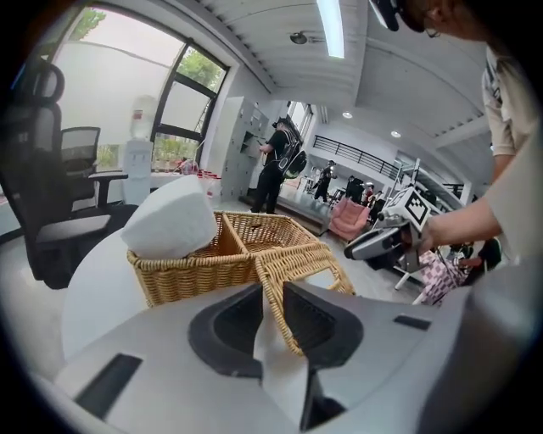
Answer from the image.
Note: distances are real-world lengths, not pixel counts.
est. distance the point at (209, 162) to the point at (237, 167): 51 cm
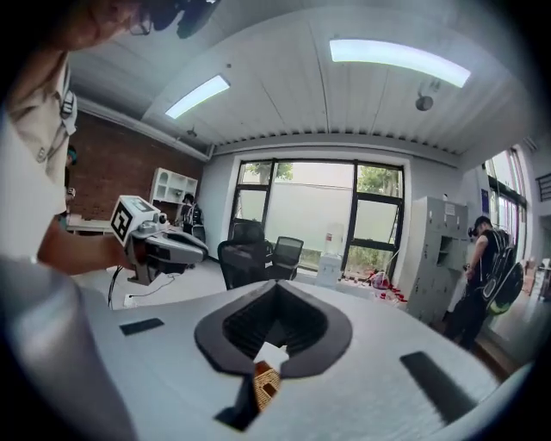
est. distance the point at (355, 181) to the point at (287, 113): 170 cm
